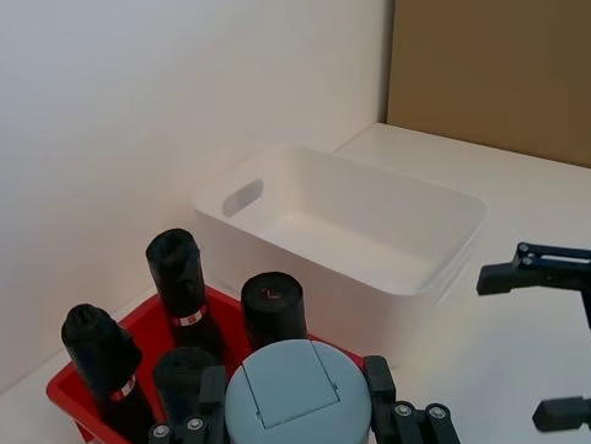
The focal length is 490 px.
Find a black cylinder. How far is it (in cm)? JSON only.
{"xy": [272, 295], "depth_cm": 36.2}
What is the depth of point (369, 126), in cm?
100.4
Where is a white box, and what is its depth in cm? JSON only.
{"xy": [374, 240], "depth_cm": 65.1}
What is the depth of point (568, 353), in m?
0.499
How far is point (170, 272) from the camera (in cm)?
40.6
